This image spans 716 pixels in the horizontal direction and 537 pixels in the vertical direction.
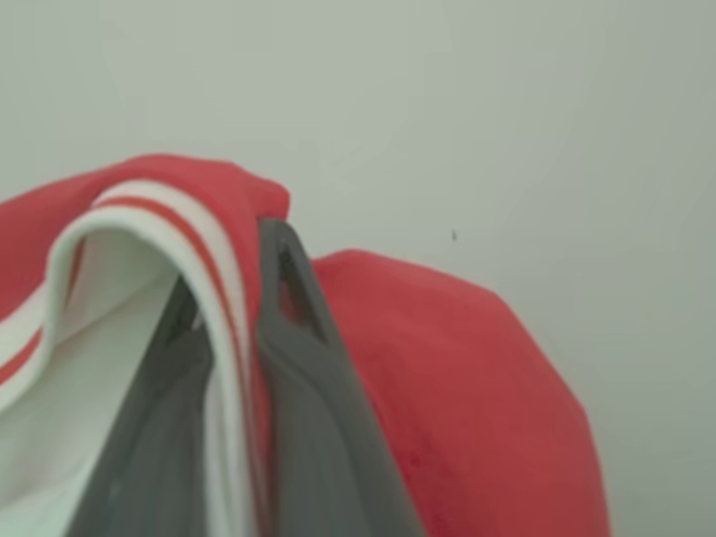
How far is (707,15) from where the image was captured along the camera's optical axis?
497 mm

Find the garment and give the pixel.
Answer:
(478,441)

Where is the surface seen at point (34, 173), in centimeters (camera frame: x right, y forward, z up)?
(-25.4, 48.6, 7.5)

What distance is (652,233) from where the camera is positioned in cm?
57.2

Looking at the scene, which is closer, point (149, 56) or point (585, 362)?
point (149, 56)

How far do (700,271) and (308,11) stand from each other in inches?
14.95

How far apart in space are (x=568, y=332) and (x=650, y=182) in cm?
13.6

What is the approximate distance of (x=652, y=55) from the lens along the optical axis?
50.5cm

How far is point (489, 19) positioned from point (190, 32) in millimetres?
212

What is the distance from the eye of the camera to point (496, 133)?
51.9 cm

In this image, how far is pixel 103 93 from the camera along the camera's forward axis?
18.43 inches

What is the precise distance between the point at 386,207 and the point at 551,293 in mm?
157

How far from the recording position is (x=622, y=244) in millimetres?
572

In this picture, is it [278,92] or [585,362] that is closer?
[278,92]

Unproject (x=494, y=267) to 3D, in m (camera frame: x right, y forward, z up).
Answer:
(0.107, 0.565, 0.001)

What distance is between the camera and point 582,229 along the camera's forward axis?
22.13 inches

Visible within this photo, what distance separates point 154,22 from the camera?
0.452m
